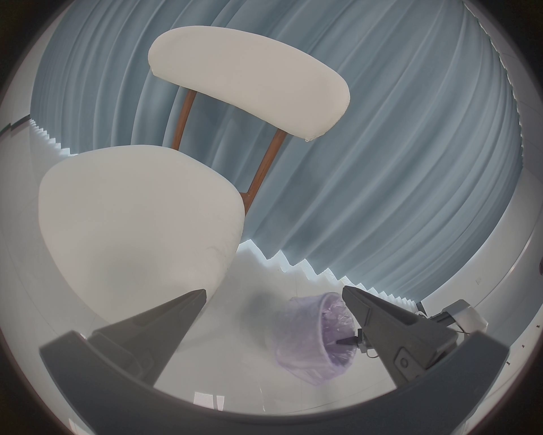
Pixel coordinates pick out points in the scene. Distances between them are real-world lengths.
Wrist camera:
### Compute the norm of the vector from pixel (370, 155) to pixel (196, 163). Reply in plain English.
Best guess: 638 millimetres.

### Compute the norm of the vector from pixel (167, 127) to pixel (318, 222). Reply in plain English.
Best guess: 760 millimetres.

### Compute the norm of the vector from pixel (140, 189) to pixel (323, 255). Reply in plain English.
Best guess: 893 millimetres.

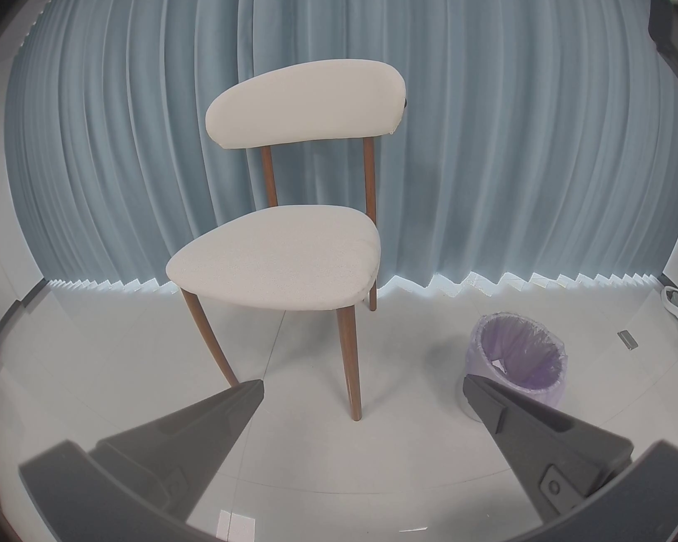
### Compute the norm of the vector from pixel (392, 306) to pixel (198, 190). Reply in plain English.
Best guess: 897 millimetres.

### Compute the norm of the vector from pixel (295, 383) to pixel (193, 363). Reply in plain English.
Best guess: 384 millimetres.

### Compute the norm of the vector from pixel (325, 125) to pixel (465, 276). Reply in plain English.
Best guess: 821 millimetres.

